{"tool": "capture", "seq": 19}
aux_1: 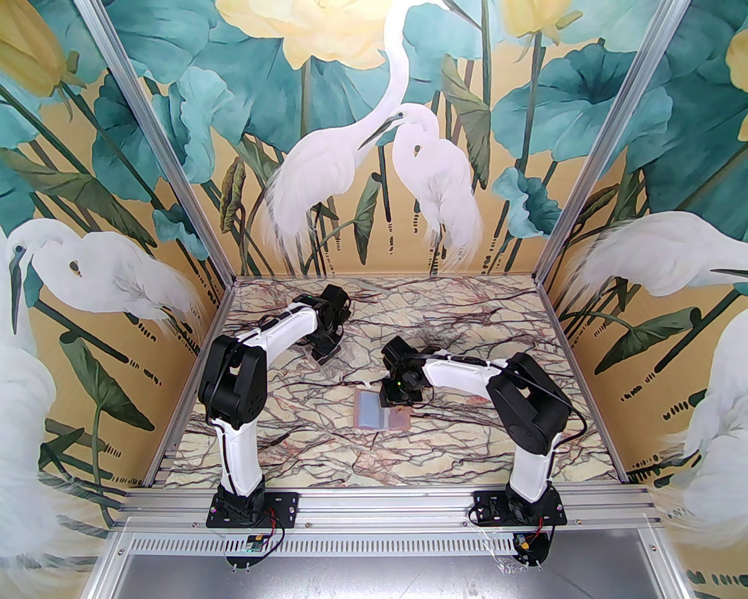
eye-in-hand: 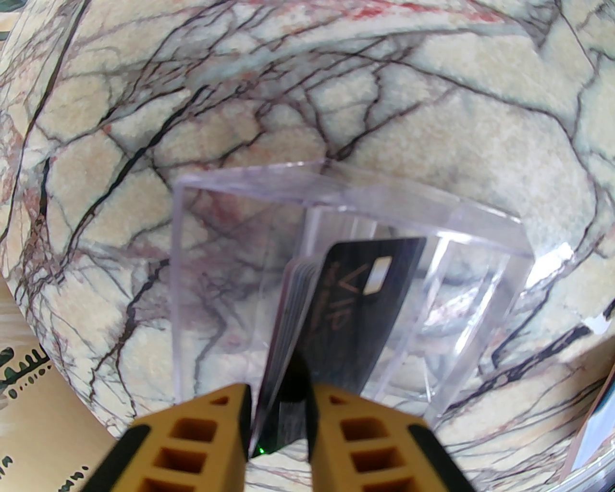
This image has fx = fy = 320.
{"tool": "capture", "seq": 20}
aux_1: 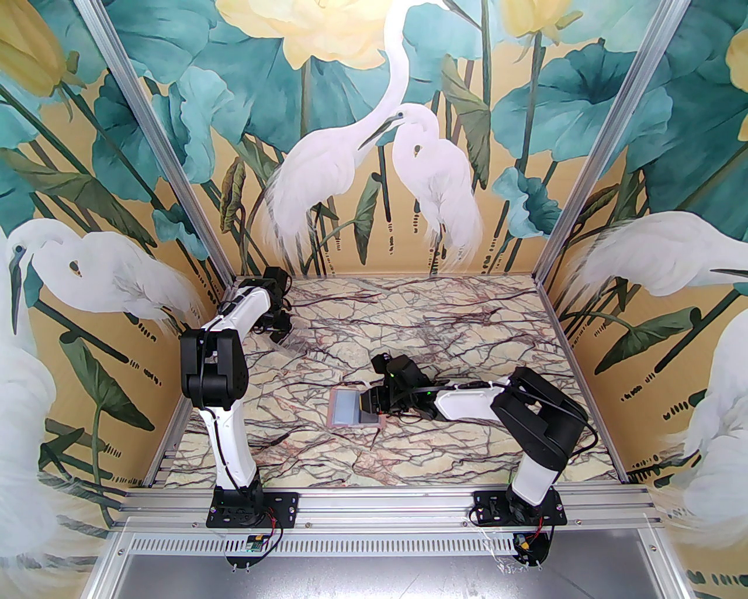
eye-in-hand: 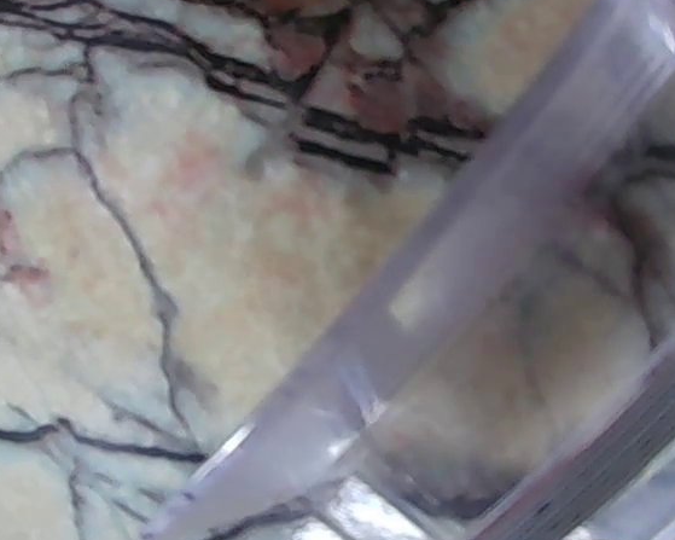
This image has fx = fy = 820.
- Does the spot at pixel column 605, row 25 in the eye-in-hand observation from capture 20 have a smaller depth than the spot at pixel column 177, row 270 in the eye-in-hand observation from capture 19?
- yep
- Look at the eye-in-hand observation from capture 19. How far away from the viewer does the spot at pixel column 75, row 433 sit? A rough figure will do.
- 12 in
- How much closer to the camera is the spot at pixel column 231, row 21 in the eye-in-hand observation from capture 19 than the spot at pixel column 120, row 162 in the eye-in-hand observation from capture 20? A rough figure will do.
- 2 in
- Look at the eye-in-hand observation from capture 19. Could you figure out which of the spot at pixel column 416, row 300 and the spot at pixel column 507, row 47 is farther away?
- the spot at pixel column 416, row 300
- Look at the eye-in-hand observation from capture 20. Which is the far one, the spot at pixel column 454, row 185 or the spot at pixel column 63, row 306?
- the spot at pixel column 63, row 306
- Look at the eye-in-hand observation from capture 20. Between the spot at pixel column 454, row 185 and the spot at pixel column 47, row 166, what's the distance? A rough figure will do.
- 4 in
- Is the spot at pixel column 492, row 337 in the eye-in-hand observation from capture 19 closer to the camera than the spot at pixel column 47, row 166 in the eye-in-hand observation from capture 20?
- yep
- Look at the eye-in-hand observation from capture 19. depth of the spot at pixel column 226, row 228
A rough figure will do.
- 6 in
